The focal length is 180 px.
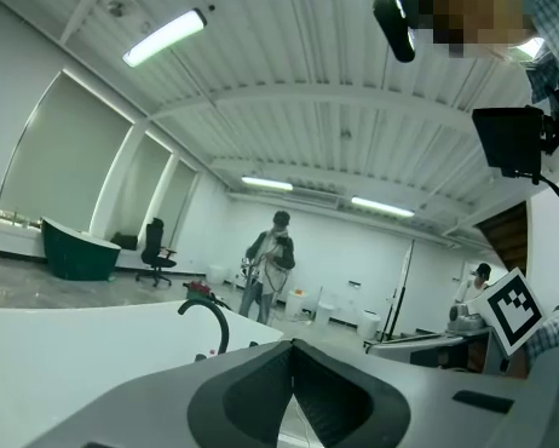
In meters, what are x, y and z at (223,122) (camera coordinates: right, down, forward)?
(-0.944, -1.721, 2.877)

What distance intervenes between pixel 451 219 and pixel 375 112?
297.6 centimetres

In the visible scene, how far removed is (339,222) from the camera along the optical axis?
4.521m

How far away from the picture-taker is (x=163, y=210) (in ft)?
12.176

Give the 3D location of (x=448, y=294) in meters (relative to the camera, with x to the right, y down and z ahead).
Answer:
(4.219, 1.637, 3.288)

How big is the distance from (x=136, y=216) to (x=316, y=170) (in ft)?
11.929

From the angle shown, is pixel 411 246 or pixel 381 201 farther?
pixel 381 201

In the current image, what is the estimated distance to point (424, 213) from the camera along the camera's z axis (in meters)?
3.127

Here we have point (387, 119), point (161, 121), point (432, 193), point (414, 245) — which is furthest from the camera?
point (414, 245)

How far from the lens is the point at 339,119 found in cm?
213.7

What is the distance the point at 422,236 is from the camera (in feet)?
11.592

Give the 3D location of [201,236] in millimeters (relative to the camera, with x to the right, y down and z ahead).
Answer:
(-2103, 310, 4699)

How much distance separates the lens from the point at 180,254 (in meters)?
4.146

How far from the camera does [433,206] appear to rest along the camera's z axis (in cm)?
265.5

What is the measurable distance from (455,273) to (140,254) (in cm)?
728.3

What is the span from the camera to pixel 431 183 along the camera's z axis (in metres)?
2.478

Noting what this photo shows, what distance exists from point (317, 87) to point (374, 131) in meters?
0.923

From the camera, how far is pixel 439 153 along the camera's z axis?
6.117 feet

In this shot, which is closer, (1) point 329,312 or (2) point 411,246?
(2) point 411,246

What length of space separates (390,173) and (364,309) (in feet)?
10.265

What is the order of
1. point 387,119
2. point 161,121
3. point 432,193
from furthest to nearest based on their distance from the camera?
1. point 161,121
2. point 432,193
3. point 387,119

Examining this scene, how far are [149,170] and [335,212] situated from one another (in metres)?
4.150

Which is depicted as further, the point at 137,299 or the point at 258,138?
the point at 258,138
